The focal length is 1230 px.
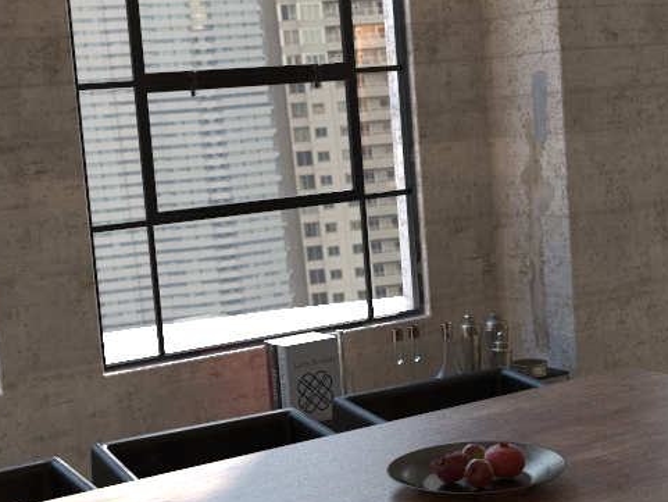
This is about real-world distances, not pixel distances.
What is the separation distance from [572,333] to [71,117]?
2.64m

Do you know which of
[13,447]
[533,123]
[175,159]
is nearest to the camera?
[13,447]

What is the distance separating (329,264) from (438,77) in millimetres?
1114

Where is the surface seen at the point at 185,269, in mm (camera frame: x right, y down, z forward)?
(-687, 84, 5665)

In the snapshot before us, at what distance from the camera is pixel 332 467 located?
3.25m

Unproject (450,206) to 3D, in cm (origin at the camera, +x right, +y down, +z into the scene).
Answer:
(60, -23, 636)

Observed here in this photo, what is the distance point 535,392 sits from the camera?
3.92 m

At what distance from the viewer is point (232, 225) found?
19.0 ft

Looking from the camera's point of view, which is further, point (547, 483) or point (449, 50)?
point (449, 50)

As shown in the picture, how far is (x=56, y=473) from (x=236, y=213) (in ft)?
7.83

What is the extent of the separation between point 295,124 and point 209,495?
3.10 metres

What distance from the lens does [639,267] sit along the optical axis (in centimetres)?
629

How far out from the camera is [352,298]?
242 inches

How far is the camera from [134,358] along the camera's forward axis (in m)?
5.55

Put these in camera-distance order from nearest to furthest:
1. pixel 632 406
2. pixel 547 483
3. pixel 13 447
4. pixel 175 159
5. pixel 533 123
1. pixel 547 483
2. pixel 632 406
3. pixel 13 447
4. pixel 175 159
5. pixel 533 123

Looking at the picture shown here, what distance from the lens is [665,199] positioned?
637 cm

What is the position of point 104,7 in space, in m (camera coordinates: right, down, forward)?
(-1.01, -1.07, 5.39)

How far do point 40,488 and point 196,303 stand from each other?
217 cm

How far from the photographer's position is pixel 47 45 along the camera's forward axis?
519cm

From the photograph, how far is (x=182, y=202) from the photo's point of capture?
18.5ft

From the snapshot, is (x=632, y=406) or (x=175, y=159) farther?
(x=175, y=159)

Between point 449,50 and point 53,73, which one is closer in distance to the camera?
point 53,73

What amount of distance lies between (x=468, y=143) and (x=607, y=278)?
985mm
